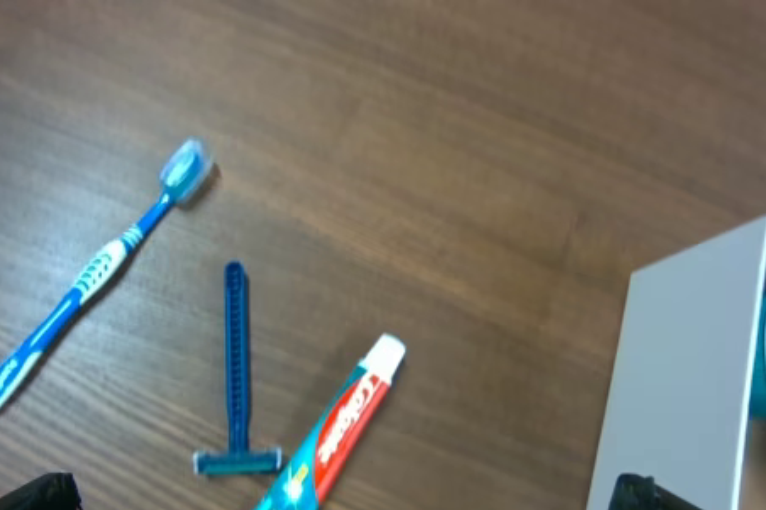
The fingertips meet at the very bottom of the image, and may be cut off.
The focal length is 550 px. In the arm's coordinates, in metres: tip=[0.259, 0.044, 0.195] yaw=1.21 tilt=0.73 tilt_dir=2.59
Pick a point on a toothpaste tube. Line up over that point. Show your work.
Toothpaste tube: at (317, 466)
Going straight down, the gripper lands at: (281, 468)
Offset right in the image ~ 0.018 m
Offset up in the image ~ 0.001 m
Image right, in the arm's axes = (cos(yaw), sin(yaw)) = (cos(1.21), sin(1.21)) = (0.353, 0.936)
Image up, in the arm's axes = (-sin(yaw), cos(yaw)) = (-0.936, 0.353)
Move = offset right * image right + offset up * image up = 0.018 * (0.353, 0.936) + 0.001 * (-0.936, 0.353) = (0.005, 0.017) m
New position = tip + move = (0.259, 0.044) + (0.005, 0.017) = (0.264, 0.061) m
Distance to move = sqrt(0.005**2 + 0.017**2) = 0.018 m
Lined up before the move (within 0.02 m)? 0.018 < 0.02, so yes
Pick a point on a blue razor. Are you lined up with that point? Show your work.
Blue razor: at (238, 373)
Going straight down, the gripper lands at: (281, 468)
Offset right in the image ~ -0.025 m
Offset up in the image ~ 0.049 m
Image right, in the arm's axes = (cos(yaw), sin(yaw)) = (cos(1.21), sin(1.21)) = (0.353, 0.936)
Image up, in the arm's axes = (-sin(yaw), cos(yaw)) = (-0.936, 0.353)
Move = offset right * image right + offset up * image up = -0.025 * (0.353, 0.936) + 0.049 * (-0.936, 0.353) = (-0.055, -0.006) m
New position = tip + move = (0.259, 0.044) + (-0.055, -0.006) = (0.204, 0.038) m
Distance to move = sqrt((-0.055)**2 + (-0.006)**2) = 0.055 m
Lined up (within 0.02 m)? 0.055 >= 0.02, so no
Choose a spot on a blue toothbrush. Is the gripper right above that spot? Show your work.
Blue toothbrush: at (94, 278)
Going straight down, the gripper lands at: (281, 468)
Offset right in the image ~ -0.103 m
Offset up in the image ~ 0.097 m
Image right, in the arm's axes = (cos(yaw), sin(yaw)) = (cos(1.21), sin(1.21)) = (0.353, 0.936)
Image up, in the arm's axes = (-sin(yaw), cos(yaw)) = (-0.936, 0.353)
Move = offset right * image right + offset up * image up = -0.103 * (0.353, 0.936) + 0.097 * (-0.936, 0.353) = (-0.127, -0.062) m
New position = tip + move = (0.259, 0.044) + (-0.127, -0.062) = (0.132, -0.018) m
Distance to move = sqrt((-0.127)**2 + (-0.062)**2) = 0.141 m
Lined up (within 0.02 m)? 0.141 >= 0.02, so no
